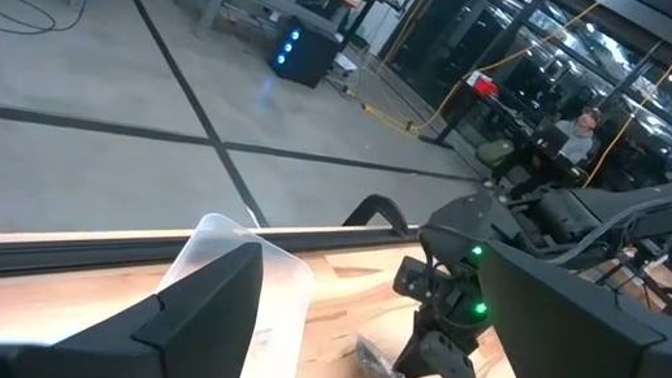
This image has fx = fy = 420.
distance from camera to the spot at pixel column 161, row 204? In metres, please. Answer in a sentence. From the look of it, the spot at pixel column 161, row 204 is 1.79 m from the camera.
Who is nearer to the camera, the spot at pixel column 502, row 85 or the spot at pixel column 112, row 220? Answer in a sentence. Out of the spot at pixel column 502, row 85 and the spot at pixel column 112, row 220, closest to the camera is the spot at pixel column 112, row 220.
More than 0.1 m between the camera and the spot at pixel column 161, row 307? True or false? False.
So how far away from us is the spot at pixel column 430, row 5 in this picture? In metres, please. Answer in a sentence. The range from the camera to the spot at pixel column 430, row 5 is 5.11 m.
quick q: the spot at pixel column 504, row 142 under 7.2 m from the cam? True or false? True.
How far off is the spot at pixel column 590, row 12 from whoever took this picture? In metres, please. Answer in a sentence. The distance between the lens and the spot at pixel column 590, row 12 is 4.13 m.
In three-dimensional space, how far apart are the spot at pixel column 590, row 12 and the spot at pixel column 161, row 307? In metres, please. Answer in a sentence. As the crow flies, the spot at pixel column 590, row 12 to the spot at pixel column 161, row 307 is 5.13 m.
